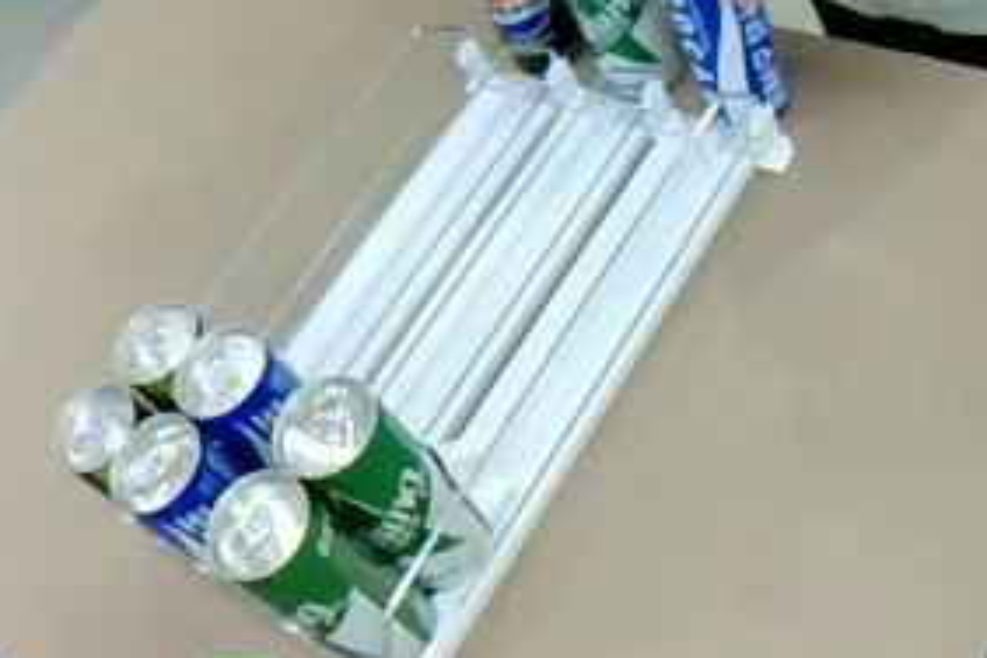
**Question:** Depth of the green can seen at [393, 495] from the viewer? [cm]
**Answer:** 55.9 cm

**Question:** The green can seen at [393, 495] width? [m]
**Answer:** 0.051 m

